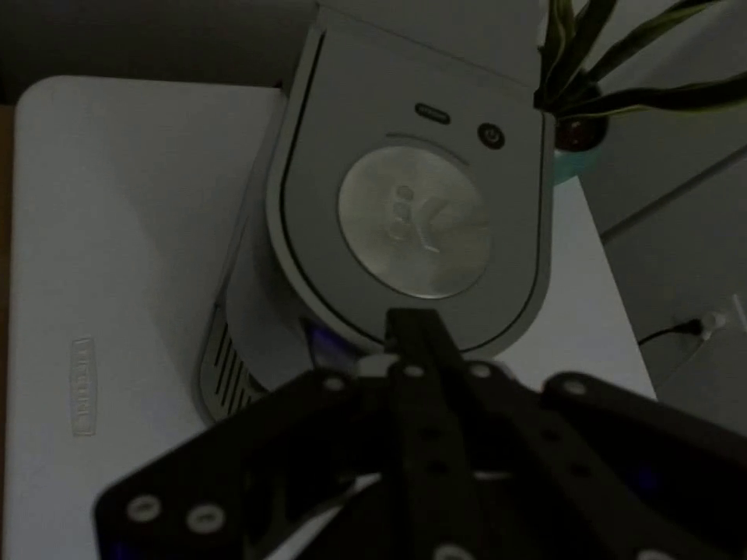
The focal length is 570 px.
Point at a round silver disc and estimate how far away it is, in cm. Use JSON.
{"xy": [417, 222], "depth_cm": 21.0}
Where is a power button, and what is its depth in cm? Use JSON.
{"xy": [490, 135], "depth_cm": 23.5}
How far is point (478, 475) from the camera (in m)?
0.099
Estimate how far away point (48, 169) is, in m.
0.495
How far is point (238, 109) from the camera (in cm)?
57.7
